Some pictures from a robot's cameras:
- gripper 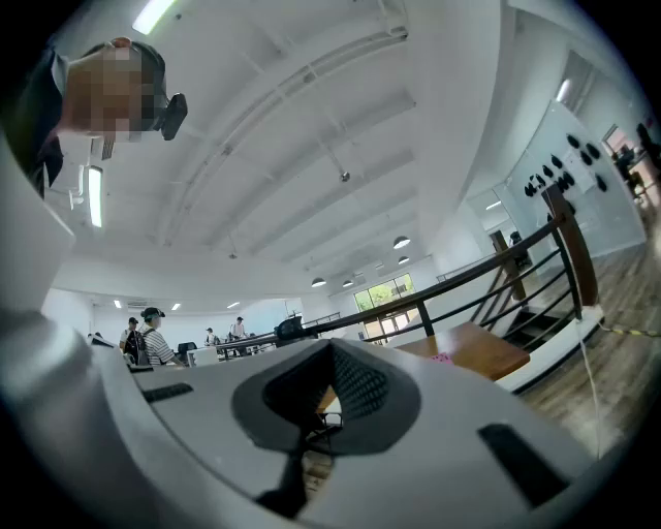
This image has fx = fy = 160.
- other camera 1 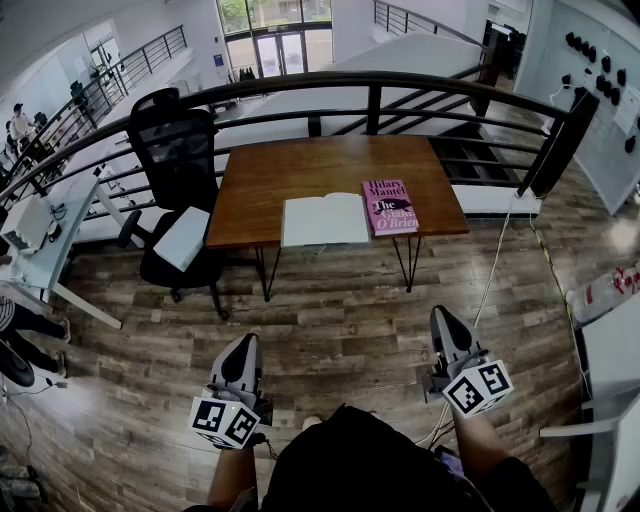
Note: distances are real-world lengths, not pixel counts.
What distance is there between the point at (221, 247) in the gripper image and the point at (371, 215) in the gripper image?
The Euclidean distance from the point at (221, 247) in the gripper image to the point at (371, 215) in the gripper image measures 4.63 m.

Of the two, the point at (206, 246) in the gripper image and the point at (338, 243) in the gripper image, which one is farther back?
As for the point at (206, 246) in the gripper image and the point at (338, 243) in the gripper image, the farther away is the point at (338, 243) in the gripper image.

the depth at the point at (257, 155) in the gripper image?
Relative to the camera, the point at (257, 155) in the gripper image sits at a depth of 2.13 m.

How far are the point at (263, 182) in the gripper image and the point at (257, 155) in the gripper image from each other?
distance from the point at (263, 182) in the gripper image to the point at (257, 155) in the gripper image is roughly 0.60 m

